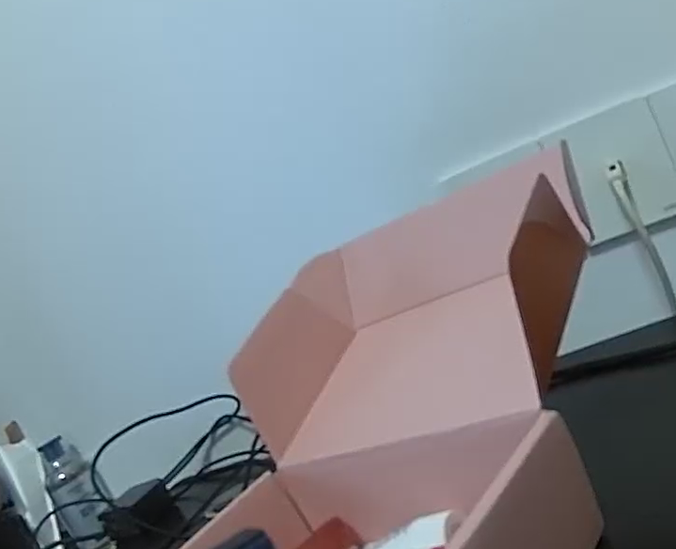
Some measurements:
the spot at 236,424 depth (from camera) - 0.674 meters
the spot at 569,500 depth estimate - 0.228 meters
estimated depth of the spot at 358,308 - 0.427 meters
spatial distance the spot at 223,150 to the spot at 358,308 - 0.254 meters
